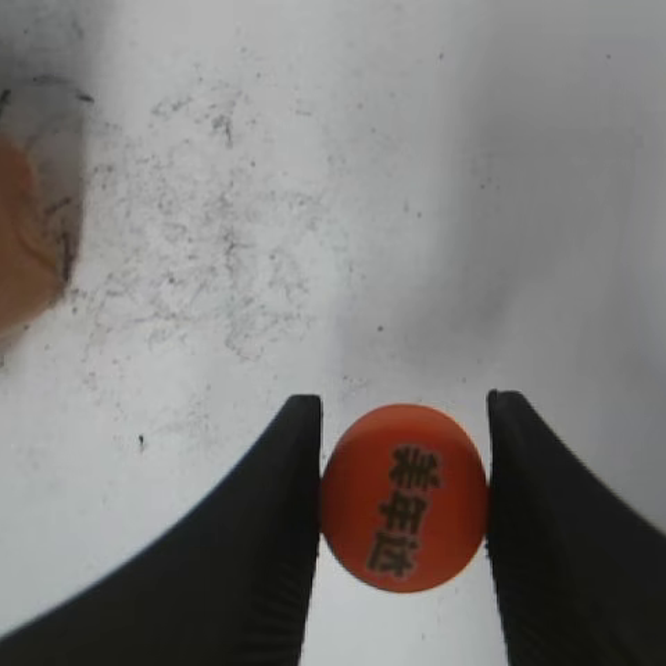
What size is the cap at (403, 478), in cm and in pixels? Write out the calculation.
Real size: about 2.9 cm
Endpoints: (403, 404), (403, 593)
Size in pixels = 593 - 404 = 189 px
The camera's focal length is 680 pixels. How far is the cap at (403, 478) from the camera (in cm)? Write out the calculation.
Depth = focal length * real size / size in pixels = 680 * 2.9 / 189 = 10.4 cm
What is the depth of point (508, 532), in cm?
9.8
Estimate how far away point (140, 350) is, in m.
0.168
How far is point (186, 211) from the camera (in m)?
0.163
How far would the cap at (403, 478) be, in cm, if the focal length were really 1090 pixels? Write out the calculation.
Depth = focal length * real size / size in pixels = 1090 * 2.9 / 189 = 16.7 cm
